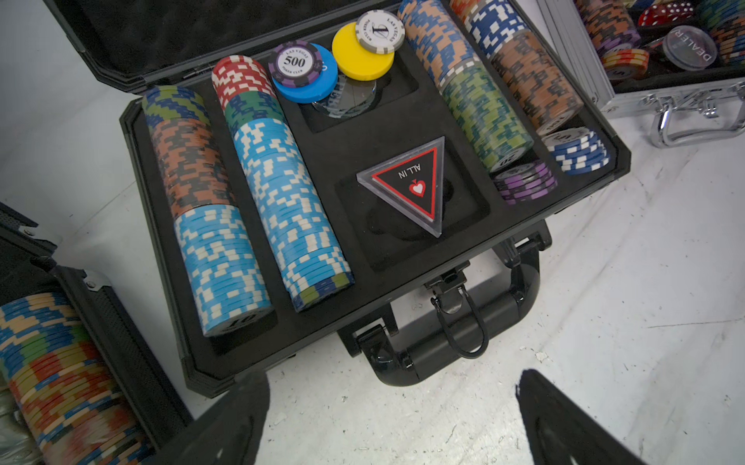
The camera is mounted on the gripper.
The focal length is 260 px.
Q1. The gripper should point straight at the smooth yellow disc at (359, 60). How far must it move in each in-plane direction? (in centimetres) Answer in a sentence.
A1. Move the gripper 1.8 cm left and 10.8 cm up.

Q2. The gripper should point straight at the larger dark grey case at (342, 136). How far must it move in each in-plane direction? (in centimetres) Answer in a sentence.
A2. Move the gripper 2.9 cm left and 6.1 cm up.

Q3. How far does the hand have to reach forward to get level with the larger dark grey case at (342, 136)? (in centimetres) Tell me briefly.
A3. 13.7 cm forward.

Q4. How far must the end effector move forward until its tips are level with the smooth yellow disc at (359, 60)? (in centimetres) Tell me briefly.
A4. Close to 17.3 cm.

